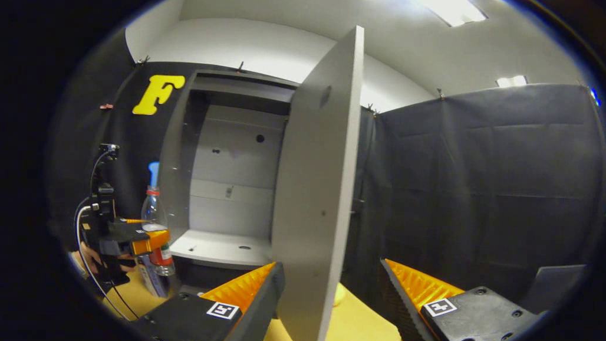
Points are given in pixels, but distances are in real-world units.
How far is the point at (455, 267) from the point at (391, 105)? 145.8 centimetres
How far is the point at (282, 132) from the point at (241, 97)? 29.7 centimetres
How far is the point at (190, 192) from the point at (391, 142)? 113.9 centimetres
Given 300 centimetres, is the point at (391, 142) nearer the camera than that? yes
